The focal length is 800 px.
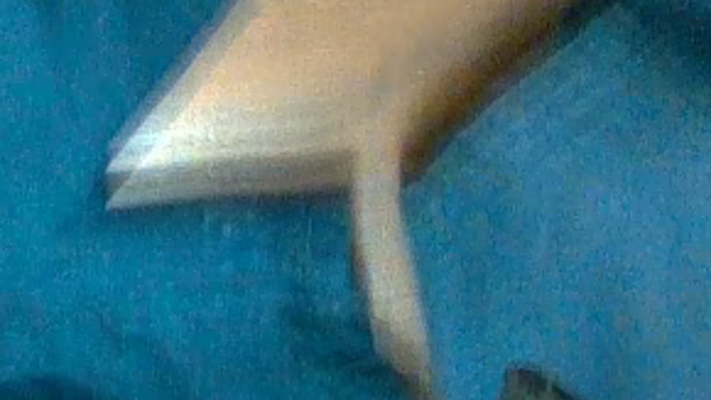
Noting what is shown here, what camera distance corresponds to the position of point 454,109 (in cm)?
22.5

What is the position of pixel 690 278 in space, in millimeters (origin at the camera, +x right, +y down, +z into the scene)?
(86, 20, 231)

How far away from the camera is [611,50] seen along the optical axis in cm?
21.1

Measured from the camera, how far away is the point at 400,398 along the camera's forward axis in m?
0.238

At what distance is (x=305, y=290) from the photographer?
8.89 inches

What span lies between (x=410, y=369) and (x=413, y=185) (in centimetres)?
5.3

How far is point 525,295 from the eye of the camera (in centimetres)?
23.4

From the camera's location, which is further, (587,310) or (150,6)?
(587,310)

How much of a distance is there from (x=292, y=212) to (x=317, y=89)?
0.036 m

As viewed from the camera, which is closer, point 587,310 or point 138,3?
point 138,3

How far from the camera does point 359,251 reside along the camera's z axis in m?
0.234

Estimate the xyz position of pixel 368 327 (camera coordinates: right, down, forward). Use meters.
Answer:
(0.003, 0.036, 0.233)

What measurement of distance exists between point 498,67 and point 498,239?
4.7cm

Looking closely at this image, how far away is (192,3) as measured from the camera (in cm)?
20.6

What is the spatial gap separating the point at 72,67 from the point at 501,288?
0.434 feet

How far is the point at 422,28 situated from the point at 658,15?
2.28 inches

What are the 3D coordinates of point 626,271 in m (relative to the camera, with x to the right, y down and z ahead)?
(0.070, 0.018, 0.230)

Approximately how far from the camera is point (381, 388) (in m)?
0.236

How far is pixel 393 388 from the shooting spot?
23.7 cm

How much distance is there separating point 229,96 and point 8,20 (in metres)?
0.062
